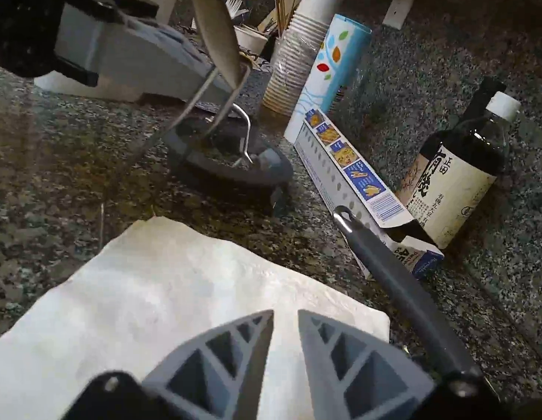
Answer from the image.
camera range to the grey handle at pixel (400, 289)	24.1 cm.
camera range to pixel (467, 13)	50.8 cm.
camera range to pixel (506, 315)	38.4 cm.
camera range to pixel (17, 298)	19.3 cm.
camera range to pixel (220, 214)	34.7 cm.
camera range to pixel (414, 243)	32.0 cm.
